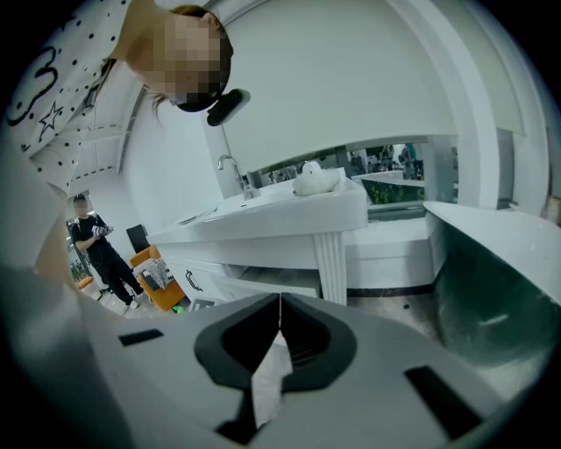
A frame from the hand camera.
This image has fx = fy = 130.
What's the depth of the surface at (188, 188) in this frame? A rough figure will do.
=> About 104 centimeters
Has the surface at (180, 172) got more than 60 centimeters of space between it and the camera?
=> Yes
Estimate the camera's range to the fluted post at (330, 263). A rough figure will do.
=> About 21 centimeters
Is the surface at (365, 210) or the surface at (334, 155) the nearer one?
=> The surface at (365, 210)
